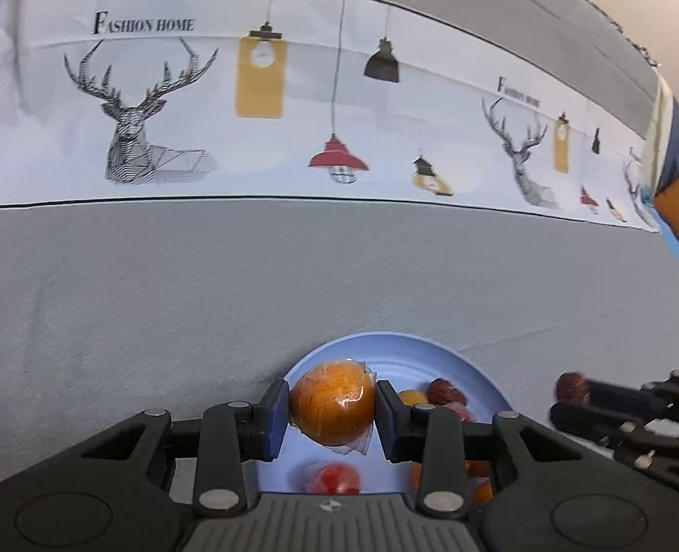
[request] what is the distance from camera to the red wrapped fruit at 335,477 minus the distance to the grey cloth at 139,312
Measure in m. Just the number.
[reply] -0.062
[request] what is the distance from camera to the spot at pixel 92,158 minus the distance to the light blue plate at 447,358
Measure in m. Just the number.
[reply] 0.058
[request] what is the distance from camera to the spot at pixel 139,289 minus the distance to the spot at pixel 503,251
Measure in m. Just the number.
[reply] -0.194
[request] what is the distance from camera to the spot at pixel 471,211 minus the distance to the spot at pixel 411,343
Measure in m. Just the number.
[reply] 0.222
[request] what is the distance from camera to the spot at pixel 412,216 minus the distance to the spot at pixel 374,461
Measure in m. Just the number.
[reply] 0.222
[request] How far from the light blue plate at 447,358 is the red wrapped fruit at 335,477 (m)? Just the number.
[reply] 0.134
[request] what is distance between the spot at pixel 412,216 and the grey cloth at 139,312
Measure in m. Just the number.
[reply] 0.319
